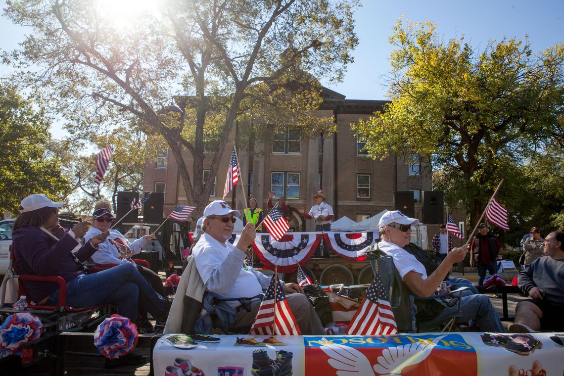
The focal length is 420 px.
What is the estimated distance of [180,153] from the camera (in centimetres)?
1719

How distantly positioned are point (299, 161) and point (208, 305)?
2994 cm

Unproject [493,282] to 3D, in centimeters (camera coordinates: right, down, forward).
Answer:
(301, 135, 600)

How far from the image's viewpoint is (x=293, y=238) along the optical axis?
1139 centimetres

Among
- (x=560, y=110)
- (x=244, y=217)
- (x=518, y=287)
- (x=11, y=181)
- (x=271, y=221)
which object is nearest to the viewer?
(x=518, y=287)

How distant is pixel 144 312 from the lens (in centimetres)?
509

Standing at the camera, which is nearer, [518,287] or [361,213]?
[518,287]

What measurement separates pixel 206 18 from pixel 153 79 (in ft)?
11.2

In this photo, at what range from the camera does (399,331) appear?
11.8 feet

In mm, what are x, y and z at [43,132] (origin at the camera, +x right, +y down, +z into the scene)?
(-16557, -3868, 29188)

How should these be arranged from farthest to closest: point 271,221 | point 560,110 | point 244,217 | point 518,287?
point 560,110, point 244,217, point 271,221, point 518,287

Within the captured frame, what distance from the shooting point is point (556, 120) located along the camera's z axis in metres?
21.6

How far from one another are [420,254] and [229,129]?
13.8 meters

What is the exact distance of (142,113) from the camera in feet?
55.4

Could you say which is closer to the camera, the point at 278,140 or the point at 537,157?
the point at 537,157

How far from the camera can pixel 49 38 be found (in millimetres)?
15422

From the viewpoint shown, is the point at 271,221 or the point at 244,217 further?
the point at 244,217

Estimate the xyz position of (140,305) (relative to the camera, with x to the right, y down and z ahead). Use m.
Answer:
(-1.66, 1.39, 4.95)

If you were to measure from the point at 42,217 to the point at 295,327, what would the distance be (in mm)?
2804

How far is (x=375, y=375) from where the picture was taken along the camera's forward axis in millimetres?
2637

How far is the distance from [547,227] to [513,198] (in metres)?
19.6

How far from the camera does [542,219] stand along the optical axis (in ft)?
131

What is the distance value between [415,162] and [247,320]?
24987 millimetres
